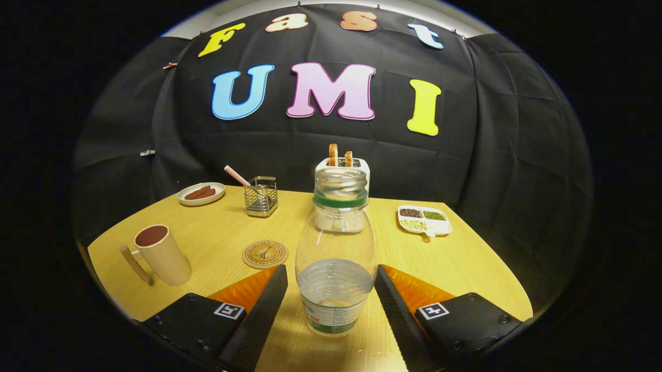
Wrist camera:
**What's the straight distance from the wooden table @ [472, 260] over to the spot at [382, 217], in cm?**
It's about 27.5 cm.

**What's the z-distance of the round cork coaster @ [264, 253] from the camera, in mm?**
Maybe 291 mm.

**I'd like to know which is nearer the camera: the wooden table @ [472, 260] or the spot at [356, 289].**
The spot at [356, 289].

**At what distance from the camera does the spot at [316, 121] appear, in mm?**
Roughly 655 mm.

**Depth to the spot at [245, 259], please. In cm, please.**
Close to 26.9 cm.

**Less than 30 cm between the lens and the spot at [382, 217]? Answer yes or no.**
No

